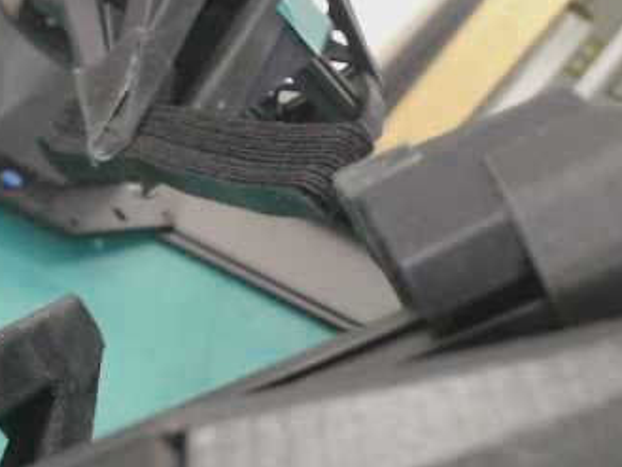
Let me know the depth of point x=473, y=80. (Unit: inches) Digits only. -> 73.3
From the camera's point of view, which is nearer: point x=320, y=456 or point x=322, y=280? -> point x=320, y=456
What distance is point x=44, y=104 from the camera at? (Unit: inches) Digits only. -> 26.8
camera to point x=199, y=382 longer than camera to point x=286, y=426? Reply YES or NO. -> YES
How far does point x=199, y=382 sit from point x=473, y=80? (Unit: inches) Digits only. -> 48.9
